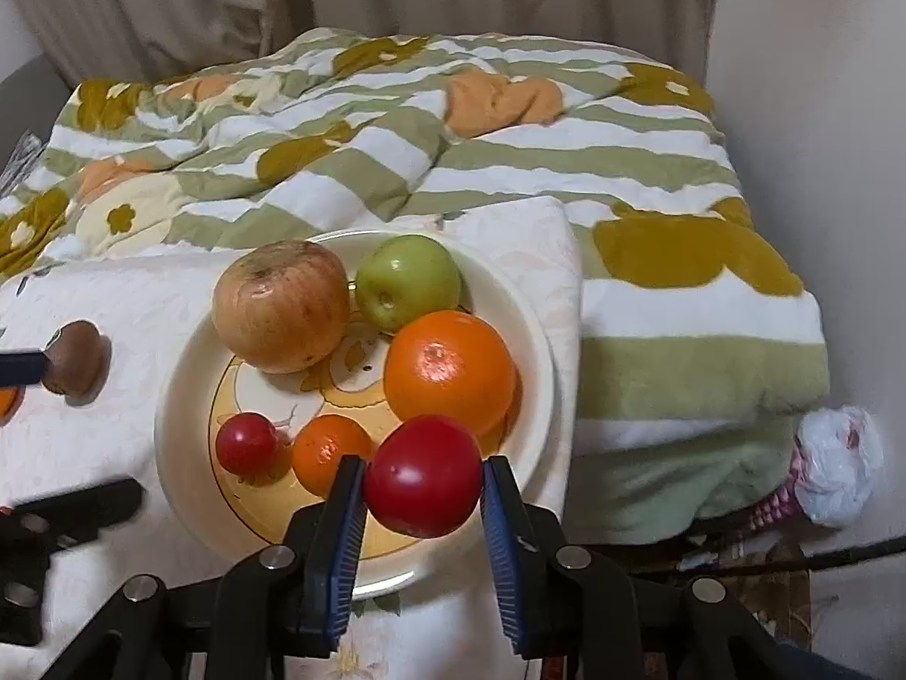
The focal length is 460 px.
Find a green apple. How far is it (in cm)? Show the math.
Position in the image: (408, 280)
Opposite edges: (354, 298), (458, 263)
Span in the image = sqrt((458 - 354)^2 + (298 - 263)^2) = 110 px
Real span ≈ 5.5 cm
Distance from the camera = focal length * real span / span in the image = 460 * 5.5 / 110 = 23.0 cm
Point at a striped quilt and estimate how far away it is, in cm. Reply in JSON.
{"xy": [420, 145], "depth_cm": 64.6}
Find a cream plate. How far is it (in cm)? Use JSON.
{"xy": [181, 415], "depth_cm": 22.3}
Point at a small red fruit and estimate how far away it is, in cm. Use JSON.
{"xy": [246, 442], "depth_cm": 20.1}
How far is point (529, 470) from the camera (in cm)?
17.0
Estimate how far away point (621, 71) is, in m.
0.72
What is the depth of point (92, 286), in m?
0.35
